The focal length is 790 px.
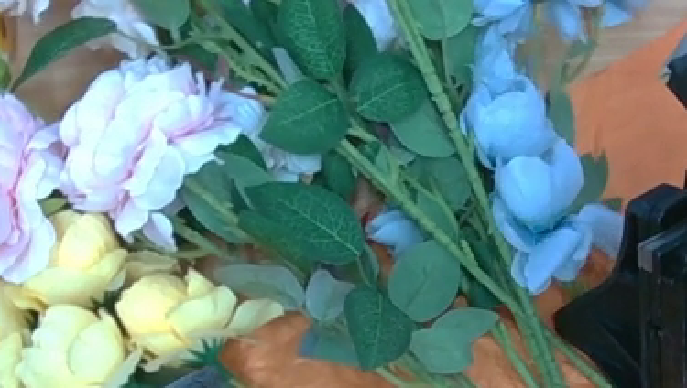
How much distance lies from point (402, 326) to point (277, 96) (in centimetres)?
11.2

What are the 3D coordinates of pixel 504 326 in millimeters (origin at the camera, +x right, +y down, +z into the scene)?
(78, 64, 373)

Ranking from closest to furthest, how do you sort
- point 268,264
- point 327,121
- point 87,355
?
point 87,355 → point 268,264 → point 327,121

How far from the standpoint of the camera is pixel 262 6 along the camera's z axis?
36.7 cm

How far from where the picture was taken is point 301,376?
369mm

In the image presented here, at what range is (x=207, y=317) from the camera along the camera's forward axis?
30.2 centimetres

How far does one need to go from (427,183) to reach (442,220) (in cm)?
1.8

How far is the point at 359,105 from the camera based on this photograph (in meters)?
0.361

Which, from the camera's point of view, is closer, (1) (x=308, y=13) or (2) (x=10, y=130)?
(2) (x=10, y=130)

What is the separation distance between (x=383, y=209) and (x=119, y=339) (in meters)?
0.132

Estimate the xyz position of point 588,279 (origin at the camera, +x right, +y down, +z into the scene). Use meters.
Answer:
(0.119, 0.041, 0.372)

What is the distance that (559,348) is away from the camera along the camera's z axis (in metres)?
0.375

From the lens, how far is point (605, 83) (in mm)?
444

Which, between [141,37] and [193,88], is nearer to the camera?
[193,88]

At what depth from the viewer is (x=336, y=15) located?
363mm

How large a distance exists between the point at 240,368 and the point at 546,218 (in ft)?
0.512

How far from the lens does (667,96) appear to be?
0.441 meters

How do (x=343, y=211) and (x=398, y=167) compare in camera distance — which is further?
(x=398, y=167)

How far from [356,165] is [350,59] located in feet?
0.161

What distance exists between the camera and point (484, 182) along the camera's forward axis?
356 millimetres

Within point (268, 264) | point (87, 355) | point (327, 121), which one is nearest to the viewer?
point (87, 355)

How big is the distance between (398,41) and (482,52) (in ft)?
0.129

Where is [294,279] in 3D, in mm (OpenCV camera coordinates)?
(-19, 34, 315)
